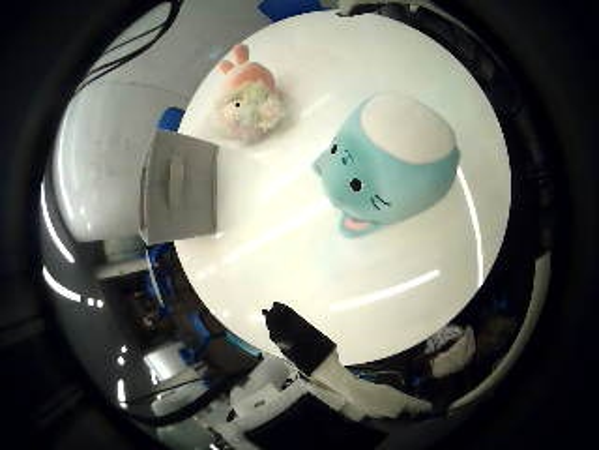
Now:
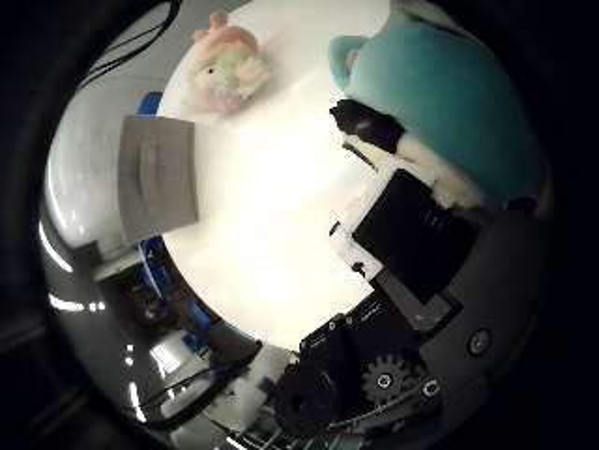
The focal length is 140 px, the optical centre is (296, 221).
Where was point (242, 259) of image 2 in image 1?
[254, 269]
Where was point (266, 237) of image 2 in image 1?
[278, 249]
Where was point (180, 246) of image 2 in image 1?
[194, 257]
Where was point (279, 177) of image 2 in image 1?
[291, 199]
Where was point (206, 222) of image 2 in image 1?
[222, 235]
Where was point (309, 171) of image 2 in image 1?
[316, 195]
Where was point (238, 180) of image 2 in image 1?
[256, 200]
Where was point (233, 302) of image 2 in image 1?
[240, 312]
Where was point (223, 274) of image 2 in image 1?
[234, 284]
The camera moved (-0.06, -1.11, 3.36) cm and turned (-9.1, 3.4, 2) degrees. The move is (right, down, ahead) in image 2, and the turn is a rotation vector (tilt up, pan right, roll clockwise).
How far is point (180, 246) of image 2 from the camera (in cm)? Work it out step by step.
Match in image 1: (194, 257)
Lens distortion: too large to triangulate
Depth by eye ≈ 35.6 cm
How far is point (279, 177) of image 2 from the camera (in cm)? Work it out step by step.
Match in image 1: (291, 199)
Lens distortion: small
With the camera's turn undone = (291, 199) rotated by (9.1, -3.4, -2) degrees = (281, 176)
Disparity in x = 281 - 279 = 2 px, too small to triangulate
Depth by eye ≈ 16.4 cm
